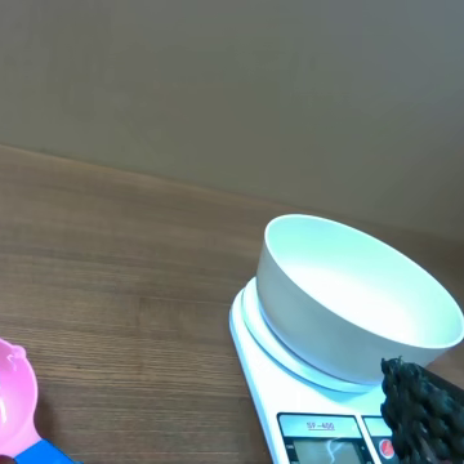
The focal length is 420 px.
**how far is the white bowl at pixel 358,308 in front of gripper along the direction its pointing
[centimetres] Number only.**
26

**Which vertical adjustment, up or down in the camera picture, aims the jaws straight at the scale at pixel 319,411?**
down

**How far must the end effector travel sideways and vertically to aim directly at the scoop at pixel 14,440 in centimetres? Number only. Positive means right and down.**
-10, +12

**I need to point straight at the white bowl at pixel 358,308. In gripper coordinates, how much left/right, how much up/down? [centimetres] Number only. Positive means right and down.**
+15, +17

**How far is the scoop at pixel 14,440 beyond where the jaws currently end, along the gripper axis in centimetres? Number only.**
8

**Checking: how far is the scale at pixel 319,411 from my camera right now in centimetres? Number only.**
30

